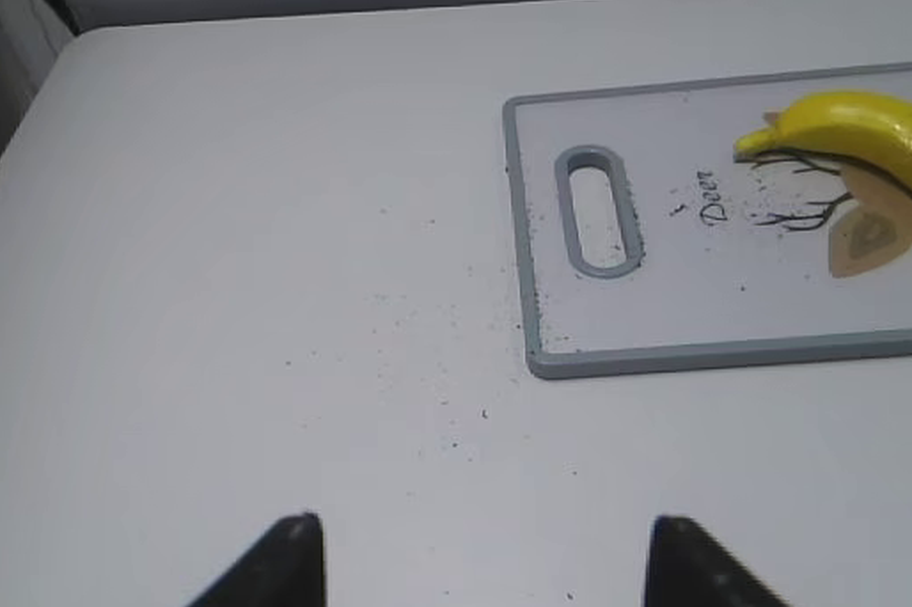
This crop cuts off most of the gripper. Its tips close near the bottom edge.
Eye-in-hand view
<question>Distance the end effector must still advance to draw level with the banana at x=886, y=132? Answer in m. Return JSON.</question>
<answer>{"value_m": 0.386}</answer>
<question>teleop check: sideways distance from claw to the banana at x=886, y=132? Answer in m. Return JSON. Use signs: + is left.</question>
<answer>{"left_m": -0.222}</answer>
